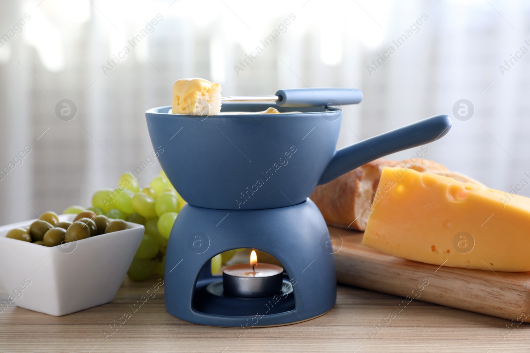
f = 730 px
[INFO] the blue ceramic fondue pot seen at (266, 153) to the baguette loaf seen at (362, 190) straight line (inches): 7.4
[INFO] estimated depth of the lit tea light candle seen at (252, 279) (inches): 18.1
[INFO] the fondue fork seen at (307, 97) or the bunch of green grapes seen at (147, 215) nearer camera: fondue fork
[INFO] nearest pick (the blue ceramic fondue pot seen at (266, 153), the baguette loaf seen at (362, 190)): blue ceramic fondue pot
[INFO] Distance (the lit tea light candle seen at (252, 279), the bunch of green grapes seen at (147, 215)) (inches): 4.4
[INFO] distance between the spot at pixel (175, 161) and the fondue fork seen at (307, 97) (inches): 3.5
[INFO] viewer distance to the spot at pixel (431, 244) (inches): 18.8
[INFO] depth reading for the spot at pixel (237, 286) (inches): 18.3
